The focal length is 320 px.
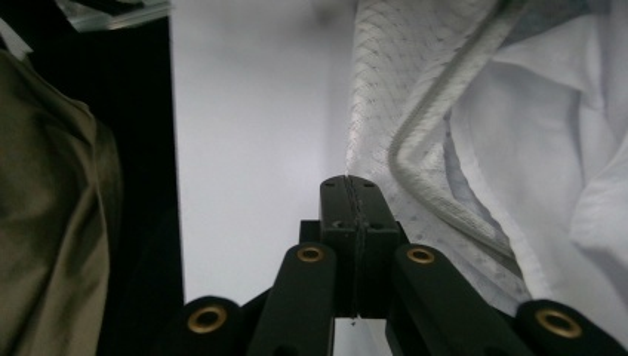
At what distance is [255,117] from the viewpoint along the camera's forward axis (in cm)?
14.1

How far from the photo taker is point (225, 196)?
5.17 inches

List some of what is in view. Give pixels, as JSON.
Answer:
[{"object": "white garment", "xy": [520, 134]}]

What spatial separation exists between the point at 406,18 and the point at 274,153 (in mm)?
83

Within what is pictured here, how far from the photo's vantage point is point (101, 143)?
0.274 meters

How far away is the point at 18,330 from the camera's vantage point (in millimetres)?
208

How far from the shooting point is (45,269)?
224mm

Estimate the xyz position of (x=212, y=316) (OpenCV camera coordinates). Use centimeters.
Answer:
(-1.8, 2.5, 5.8)

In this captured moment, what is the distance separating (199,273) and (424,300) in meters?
0.092

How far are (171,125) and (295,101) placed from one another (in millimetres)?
207

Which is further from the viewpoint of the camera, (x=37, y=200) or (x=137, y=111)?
(x=137, y=111)

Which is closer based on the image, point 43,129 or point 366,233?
point 366,233

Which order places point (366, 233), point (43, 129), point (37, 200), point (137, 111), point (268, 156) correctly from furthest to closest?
1. point (137, 111)
2. point (43, 129)
3. point (37, 200)
4. point (268, 156)
5. point (366, 233)

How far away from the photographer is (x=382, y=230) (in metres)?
0.076

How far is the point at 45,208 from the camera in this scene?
0.233m

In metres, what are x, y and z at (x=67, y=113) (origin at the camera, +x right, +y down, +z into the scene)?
(-0.217, -0.058, 0.282)

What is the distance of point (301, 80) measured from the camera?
141 mm

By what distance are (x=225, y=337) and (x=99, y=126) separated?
29.5 centimetres
